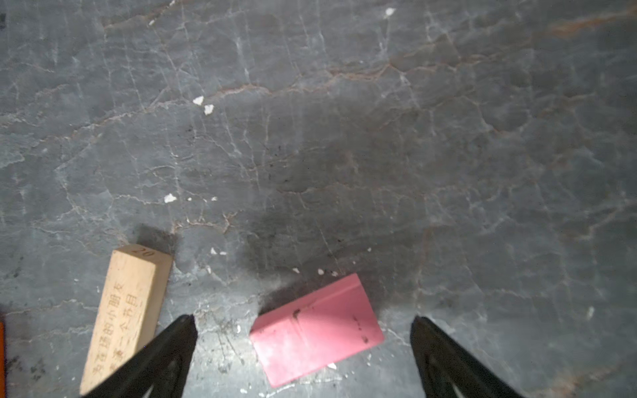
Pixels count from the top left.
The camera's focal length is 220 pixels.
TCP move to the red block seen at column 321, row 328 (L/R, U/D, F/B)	Right 7 mm, down 11 mm, forward 7 mm
